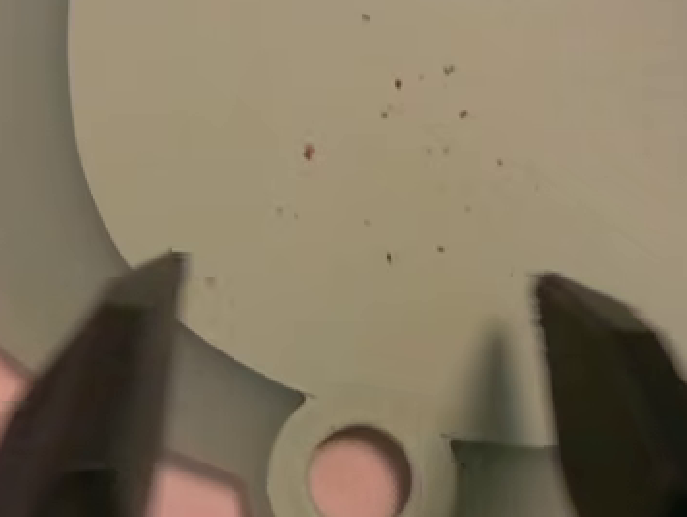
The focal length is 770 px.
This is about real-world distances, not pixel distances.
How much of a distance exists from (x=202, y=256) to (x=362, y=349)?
1.50 inches

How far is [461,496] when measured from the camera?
152 millimetres

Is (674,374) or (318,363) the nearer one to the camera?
(674,374)

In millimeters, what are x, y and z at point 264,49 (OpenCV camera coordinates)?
(-17, -44, 161)

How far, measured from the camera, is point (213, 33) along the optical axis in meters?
0.162

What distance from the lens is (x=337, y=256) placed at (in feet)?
0.512

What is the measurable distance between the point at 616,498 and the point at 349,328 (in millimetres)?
69

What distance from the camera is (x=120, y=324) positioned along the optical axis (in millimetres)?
104

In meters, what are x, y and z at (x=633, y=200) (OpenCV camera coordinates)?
(0.057, -0.012, 0.154)

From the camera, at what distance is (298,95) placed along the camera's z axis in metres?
0.160

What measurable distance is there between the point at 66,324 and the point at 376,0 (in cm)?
9.4

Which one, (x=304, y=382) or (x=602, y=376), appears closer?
(x=602, y=376)

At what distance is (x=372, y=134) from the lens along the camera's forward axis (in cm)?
15.8

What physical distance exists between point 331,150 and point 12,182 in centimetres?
7.0

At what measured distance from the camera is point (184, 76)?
161mm

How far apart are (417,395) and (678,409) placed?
0.065m

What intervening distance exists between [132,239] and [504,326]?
7.8cm

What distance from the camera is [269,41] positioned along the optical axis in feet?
0.528

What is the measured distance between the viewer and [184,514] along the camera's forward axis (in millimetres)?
156

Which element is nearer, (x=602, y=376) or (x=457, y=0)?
(x=602, y=376)

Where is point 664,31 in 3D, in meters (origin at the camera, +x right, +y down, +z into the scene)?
(0.065, -0.046, 0.158)
